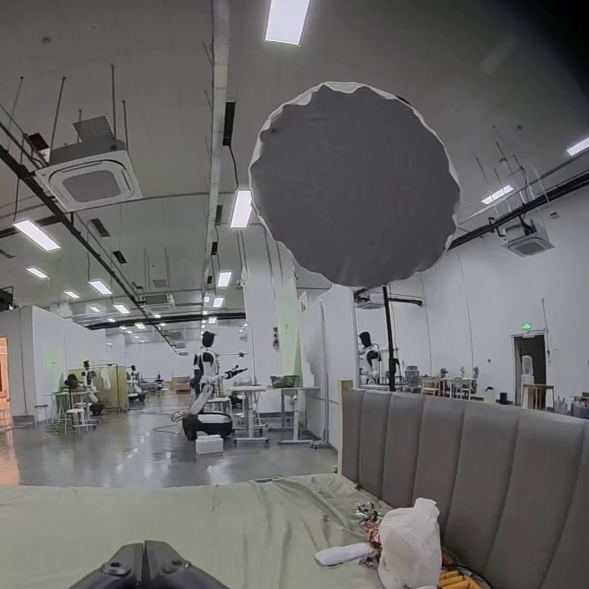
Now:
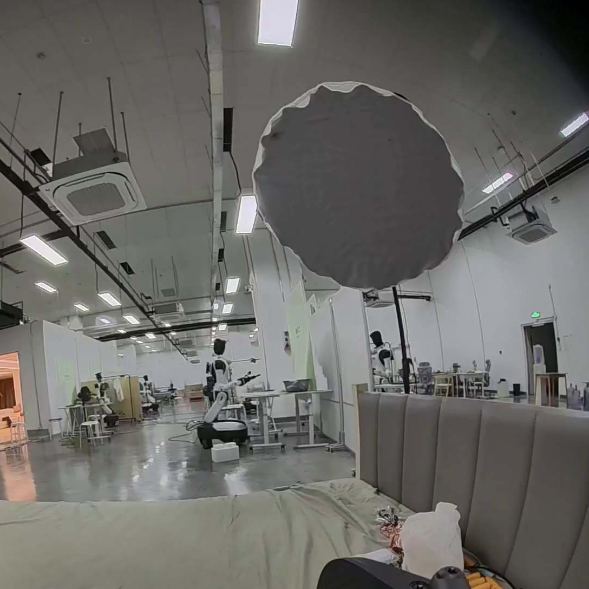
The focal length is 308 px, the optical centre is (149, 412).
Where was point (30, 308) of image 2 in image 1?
[20, 293]
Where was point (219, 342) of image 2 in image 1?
[208, 335]
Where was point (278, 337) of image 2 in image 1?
[267, 333]
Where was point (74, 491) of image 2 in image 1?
[58, 478]
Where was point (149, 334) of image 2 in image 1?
[139, 324]
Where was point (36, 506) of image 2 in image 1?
[18, 490]
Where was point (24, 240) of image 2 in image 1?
[18, 224]
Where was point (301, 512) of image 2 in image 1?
[281, 504]
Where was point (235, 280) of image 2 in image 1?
[227, 274]
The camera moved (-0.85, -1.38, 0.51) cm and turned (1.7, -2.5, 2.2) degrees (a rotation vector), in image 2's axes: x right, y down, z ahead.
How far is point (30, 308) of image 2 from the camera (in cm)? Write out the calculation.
Same point in image 1: (20, 293)
Lens distortion: too large to triangulate
Depth by eye: about 767.4 cm
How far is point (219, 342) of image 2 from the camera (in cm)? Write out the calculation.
Same point in image 1: (208, 335)
Lens distortion: small
Corrected for the turn = (208, 335) rotated by (-1.7, 2.5, -2.2) degrees = (219, 342)
Parallax in x = 219 - 219 = 0 px, too small to triangulate
Depth by eye: about 429.1 cm
